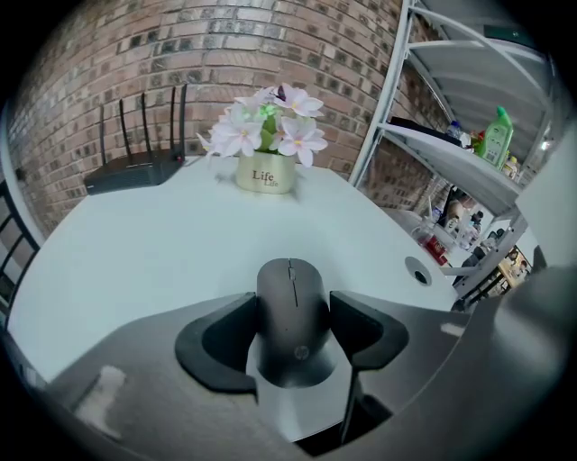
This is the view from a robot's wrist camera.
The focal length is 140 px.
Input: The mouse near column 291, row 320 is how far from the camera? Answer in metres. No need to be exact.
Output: 0.09 metres
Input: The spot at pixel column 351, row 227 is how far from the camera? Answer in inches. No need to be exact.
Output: 9 inches
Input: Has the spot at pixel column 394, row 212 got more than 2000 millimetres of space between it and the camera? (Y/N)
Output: N
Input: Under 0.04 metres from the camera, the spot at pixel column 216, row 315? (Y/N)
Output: N
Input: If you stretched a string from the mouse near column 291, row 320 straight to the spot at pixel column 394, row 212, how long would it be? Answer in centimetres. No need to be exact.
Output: 106 centimetres
